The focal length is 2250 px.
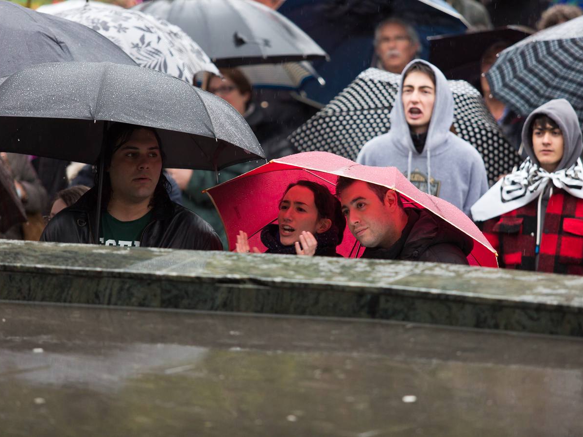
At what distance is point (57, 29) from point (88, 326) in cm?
482

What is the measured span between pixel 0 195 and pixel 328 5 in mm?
7713

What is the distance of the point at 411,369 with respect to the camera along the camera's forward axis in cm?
655

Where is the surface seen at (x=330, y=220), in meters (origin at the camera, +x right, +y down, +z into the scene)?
(0.21, 0.01, 11.81)

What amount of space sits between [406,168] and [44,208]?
364 cm

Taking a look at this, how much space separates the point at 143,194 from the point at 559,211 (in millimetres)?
3594

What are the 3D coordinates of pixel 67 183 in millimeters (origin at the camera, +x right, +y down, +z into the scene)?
(-1801, -280, 18083)

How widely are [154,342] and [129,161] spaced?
13.5 feet

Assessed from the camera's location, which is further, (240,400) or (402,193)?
(402,193)

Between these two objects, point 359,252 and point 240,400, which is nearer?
point 240,400

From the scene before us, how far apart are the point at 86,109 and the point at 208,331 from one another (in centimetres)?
264

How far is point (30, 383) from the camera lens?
246 inches

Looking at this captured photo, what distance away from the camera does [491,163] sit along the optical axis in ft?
55.4

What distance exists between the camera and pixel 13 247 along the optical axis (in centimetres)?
891

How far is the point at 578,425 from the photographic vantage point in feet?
18.8

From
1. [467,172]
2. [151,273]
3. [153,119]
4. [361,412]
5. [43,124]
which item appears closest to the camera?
[361,412]

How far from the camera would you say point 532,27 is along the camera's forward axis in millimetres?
23384

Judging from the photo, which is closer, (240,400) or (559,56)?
(240,400)

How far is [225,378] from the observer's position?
634 cm

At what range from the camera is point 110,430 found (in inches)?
217

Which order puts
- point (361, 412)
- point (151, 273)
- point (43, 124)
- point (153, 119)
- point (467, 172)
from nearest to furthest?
point (361, 412)
point (151, 273)
point (153, 119)
point (43, 124)
point (467, 172)

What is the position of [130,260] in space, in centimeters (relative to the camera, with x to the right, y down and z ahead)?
(-59, 16, 831)

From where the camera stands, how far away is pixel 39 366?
660 cm
